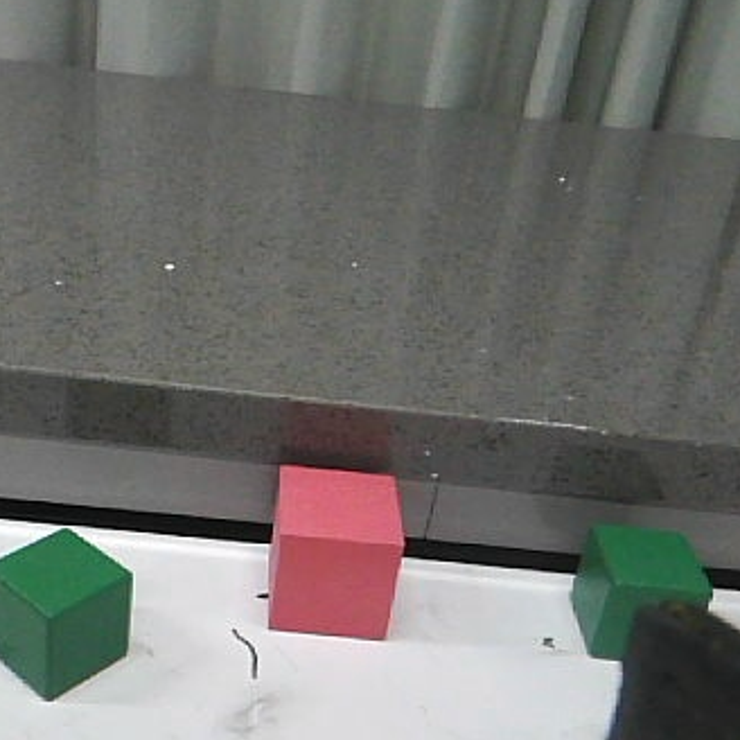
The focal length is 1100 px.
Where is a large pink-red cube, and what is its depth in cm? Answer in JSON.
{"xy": [337, 551], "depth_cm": 52.0}
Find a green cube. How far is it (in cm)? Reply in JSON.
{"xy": [59, 596], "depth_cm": 47.9}
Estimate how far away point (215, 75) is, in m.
1.15
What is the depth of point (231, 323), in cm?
63.0
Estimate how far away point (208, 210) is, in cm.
78.7
